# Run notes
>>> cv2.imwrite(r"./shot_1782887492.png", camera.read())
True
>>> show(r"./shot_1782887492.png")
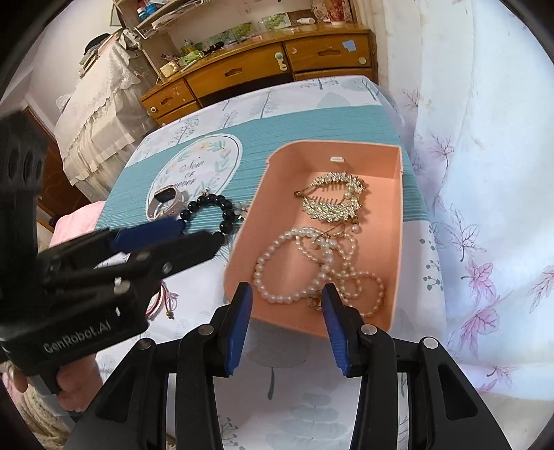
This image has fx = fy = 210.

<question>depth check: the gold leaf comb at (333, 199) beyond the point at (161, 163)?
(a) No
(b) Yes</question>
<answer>(a) No</answer>
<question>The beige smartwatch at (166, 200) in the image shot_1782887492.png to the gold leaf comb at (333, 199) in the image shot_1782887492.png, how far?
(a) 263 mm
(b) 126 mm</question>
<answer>(a) 263 mm</answer>
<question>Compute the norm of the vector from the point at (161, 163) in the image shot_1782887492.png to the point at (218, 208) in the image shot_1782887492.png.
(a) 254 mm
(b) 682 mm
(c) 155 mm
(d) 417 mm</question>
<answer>(a) 254 mm</answer>
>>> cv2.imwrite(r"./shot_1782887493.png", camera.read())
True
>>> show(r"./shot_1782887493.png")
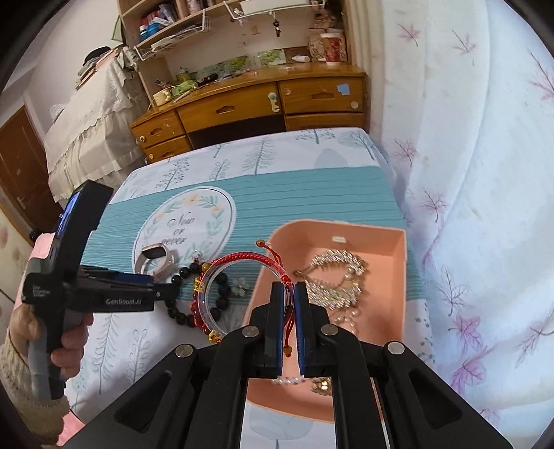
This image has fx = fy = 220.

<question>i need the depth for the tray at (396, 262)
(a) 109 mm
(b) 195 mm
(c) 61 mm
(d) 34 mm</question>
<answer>(b) 195 mm</answer>
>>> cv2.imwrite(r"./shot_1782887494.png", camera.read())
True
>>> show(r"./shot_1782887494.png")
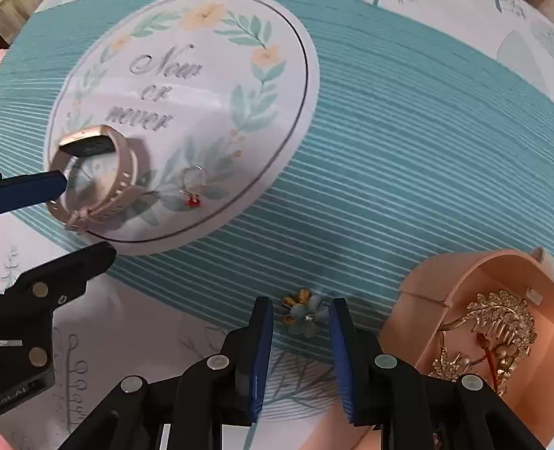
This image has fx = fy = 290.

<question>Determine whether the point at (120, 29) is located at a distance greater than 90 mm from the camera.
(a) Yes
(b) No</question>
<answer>(a) Yes</answer>
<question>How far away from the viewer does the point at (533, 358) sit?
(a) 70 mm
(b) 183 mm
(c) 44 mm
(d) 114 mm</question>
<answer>(d) 114 mm</answer>
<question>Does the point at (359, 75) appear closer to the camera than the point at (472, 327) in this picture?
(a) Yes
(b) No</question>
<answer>(b) No</answer>
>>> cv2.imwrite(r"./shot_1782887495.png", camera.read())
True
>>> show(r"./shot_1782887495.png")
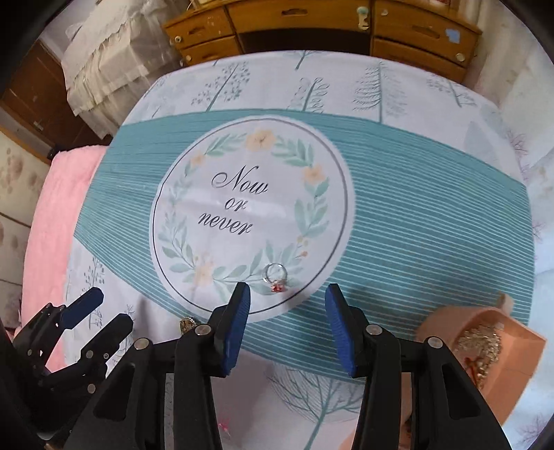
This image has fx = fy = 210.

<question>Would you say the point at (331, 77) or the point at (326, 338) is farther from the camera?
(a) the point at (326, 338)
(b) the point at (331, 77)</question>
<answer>(b) the point at (331, 77)</answer>
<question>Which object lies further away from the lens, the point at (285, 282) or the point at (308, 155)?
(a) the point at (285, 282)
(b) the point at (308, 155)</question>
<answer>(b) the point at (308, 155)</answer>
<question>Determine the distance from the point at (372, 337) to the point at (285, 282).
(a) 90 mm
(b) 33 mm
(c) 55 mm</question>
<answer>(a) 90 mm</answer>
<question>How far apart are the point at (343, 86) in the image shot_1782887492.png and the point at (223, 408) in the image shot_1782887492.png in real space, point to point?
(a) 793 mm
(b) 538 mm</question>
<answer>(b) 538 mm</answer>
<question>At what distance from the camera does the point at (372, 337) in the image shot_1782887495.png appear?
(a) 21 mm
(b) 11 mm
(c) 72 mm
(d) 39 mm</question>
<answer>(c) 72 mm</answer>
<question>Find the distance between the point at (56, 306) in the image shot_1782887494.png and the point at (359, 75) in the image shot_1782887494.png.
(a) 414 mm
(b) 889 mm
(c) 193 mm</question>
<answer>(c) 193 mm</answer>
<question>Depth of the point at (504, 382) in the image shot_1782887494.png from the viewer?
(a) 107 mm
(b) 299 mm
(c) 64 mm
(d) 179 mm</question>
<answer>(a) 107 mm</answer>
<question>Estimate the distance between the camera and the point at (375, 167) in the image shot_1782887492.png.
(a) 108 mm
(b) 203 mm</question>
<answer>(b) 203 mm</answer>
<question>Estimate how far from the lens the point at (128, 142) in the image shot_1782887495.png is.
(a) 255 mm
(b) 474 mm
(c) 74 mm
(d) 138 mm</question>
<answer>(a) 255 mm</answer>
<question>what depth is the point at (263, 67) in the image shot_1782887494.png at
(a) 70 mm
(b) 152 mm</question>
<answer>(b) 152 mm</answer>
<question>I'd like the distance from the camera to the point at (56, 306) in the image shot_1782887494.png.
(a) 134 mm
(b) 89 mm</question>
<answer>(b) 89 mm</answer>
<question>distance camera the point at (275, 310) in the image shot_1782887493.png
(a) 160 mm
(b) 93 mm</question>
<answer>(b) 93 mm</answer>
